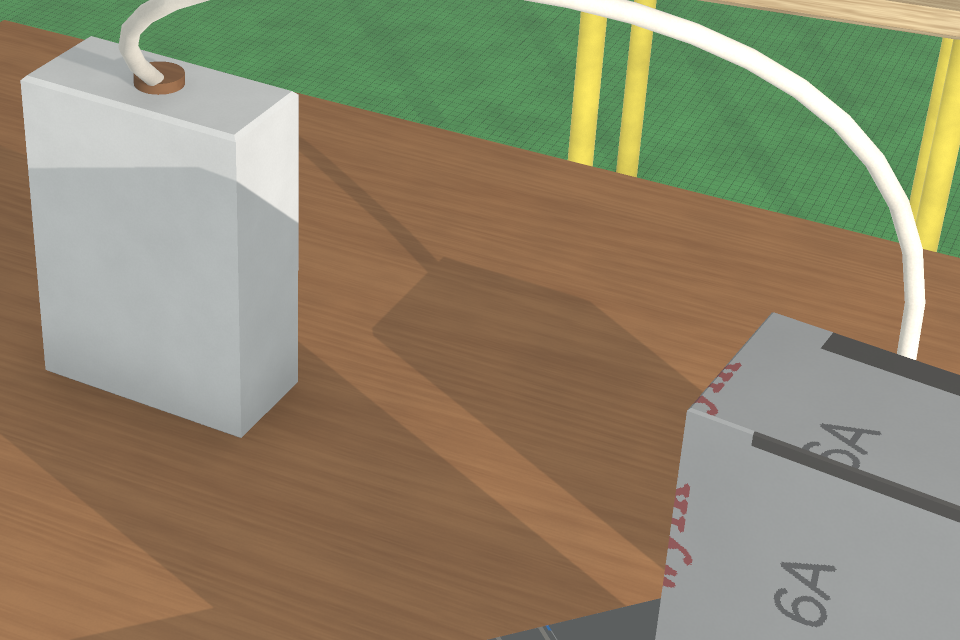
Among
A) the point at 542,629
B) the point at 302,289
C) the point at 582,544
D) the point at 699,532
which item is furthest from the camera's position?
the point at 302,289

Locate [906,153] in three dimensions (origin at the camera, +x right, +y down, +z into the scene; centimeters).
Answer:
(58.5, -22.8, 262.3)

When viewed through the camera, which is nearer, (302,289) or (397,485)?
(397,485)

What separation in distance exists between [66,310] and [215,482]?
110mm

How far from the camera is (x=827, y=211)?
97.45 inches

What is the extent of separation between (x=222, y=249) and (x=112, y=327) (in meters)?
0.08

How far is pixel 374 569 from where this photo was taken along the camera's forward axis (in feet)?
2.59

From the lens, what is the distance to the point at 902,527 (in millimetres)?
503

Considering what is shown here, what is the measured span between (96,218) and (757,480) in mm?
402

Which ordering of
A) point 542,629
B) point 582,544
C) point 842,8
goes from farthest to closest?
1. point 842,8
2. point 582,544
3. point 542,629

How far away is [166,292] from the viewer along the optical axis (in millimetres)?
832

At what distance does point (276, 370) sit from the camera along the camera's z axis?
86.9 cm

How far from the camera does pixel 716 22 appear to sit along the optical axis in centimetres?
295.4

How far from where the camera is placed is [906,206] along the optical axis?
698 mm

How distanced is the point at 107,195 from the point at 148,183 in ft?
0.08

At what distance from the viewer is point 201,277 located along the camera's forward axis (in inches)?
32.22

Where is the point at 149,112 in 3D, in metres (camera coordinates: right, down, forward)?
(-0.136, -0.086, 0.788)

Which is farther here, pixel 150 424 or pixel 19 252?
pixel 19 252

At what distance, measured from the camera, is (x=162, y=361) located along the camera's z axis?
0.85 meters

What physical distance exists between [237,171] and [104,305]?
4.43 inches

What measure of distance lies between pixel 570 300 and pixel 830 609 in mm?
453

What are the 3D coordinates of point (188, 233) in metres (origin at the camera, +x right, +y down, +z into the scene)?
(-0.123, -0.037, 0.809)

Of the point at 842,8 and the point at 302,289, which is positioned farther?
the point at 842,8
